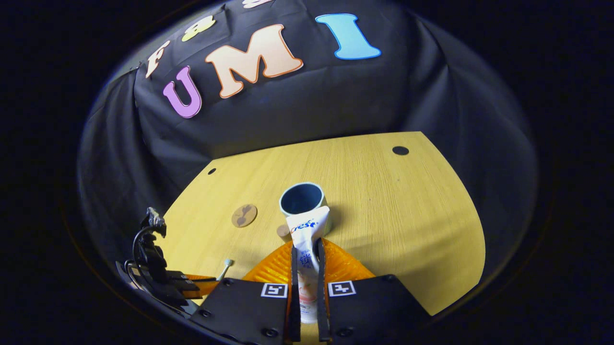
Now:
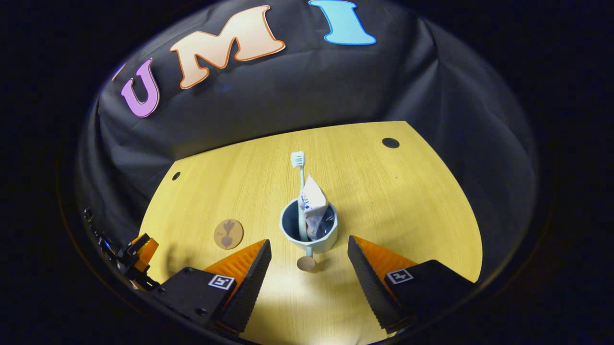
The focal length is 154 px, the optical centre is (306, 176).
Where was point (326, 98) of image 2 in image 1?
[344, 111]
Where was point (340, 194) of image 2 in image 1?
[342, 193]
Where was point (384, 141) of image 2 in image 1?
[395, 148]
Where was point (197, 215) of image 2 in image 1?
[222, 201]
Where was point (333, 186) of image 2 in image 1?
[338, 185]
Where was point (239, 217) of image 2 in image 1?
[256, 203]
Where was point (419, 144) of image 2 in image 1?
[429, 152]
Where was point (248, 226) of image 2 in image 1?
[261, 210]
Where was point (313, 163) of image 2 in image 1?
[326, 166]
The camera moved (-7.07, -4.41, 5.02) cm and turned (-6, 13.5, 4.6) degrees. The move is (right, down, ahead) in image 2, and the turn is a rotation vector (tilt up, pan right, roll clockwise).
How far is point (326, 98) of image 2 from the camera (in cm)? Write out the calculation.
Same point in image 1: (344, 111)
Lens distortion: too large to triangulate
Depth ≈ 44.5 cm
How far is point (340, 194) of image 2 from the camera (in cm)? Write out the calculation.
Same point in image 1: (342, 193)
Lens distortion: small
Corrected for the turn = (342, 193) rotated by (6, -13.5, -4.6) degrees = (306, 175)
Shift in x = 306 - 340 = -34 px
Pixels from centre = 306 - 306 = 0 px
Depth = (focal length × move right - pixels from centre × move ahead) / shift = (154 × (-7.07) - 0 × 5.02) / (-34) = (-1088.78 - 0) / (-34) = -1088.78 / (-34) = 32.0 cm
